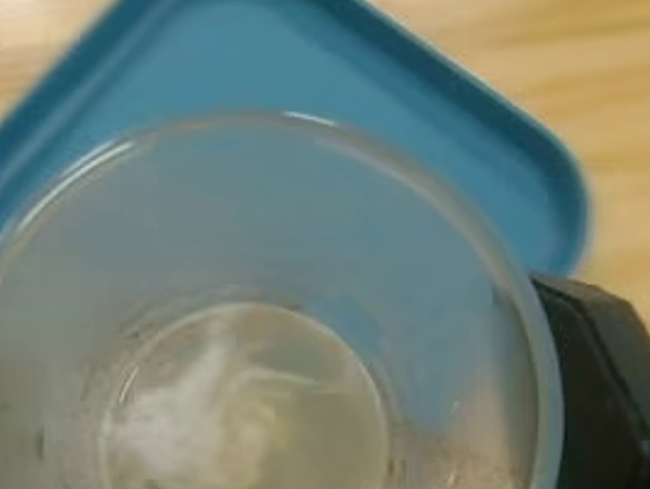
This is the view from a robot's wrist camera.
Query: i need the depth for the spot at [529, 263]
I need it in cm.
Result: ~24.2 centimetres
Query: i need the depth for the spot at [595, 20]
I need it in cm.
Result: ~28.1 centimetres
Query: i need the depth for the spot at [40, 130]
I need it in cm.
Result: ~24.1 centimetres
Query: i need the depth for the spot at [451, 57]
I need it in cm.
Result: ~27.0 centimetres
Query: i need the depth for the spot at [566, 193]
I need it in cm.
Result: ~24.7 centimetres
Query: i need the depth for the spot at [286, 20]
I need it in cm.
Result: ~26.7 centimetres
